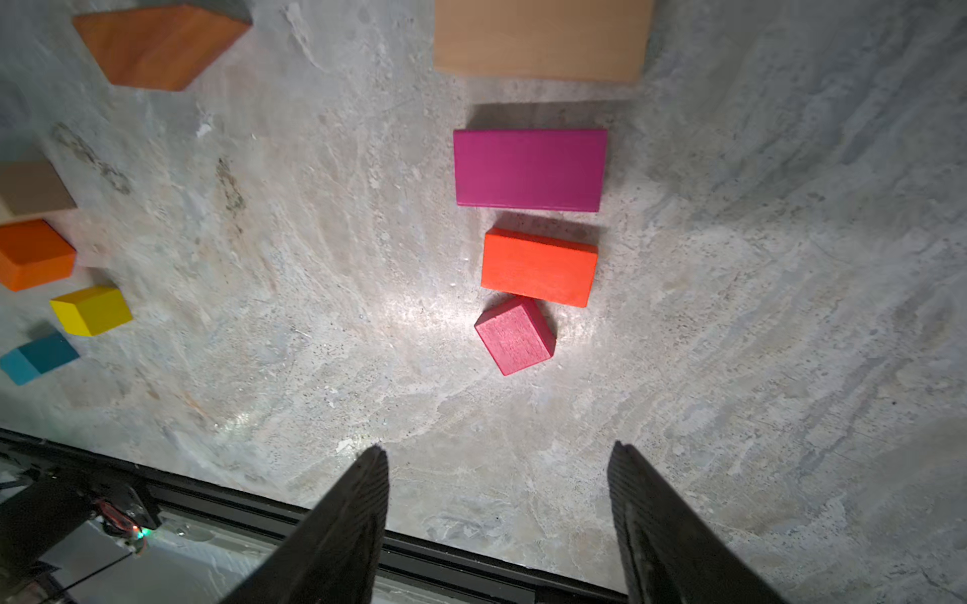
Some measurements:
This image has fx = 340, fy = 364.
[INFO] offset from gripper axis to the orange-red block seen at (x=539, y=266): right: 2.0 cm, then up: 3.2 cm
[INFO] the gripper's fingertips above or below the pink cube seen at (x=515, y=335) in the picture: below
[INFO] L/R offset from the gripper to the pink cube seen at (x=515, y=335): right: 1.1 cm
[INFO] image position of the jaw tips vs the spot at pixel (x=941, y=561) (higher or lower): higher
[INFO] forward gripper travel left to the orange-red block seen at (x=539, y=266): 8.0 cm
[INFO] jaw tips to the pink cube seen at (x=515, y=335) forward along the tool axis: 8.0 cm
